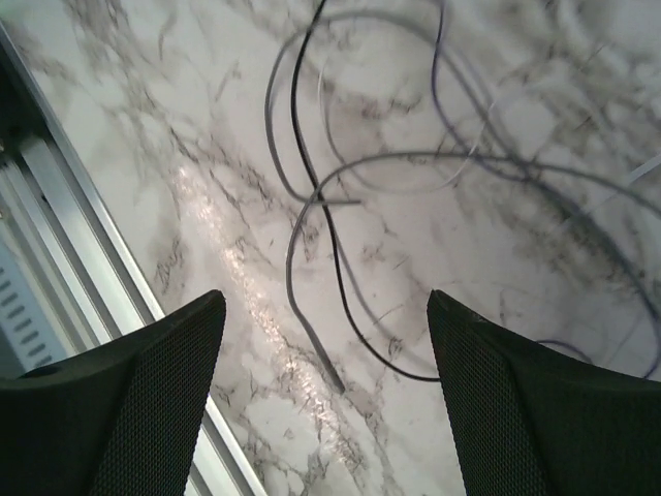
Is the gap between the camera and point (206,83) smaller than 6 in?
Answer: no
Roughly how far is point (206,83) from point (328,306) in the actual scene?
Answer: 6.7 in
Which is the more faraway one, point (616,405) or point (96,343)?
Answer: point (96,343)
Distance of point (551,141) from camera < 20 in?
Answer: yes
What's the distance from my viewpoint to point (448,171)?
Answer: 9.8 in
distance from camera to point (382,419)?
Answer: 10.4 in
please estimate depth for point (328,306)
Answer: 10.4 in
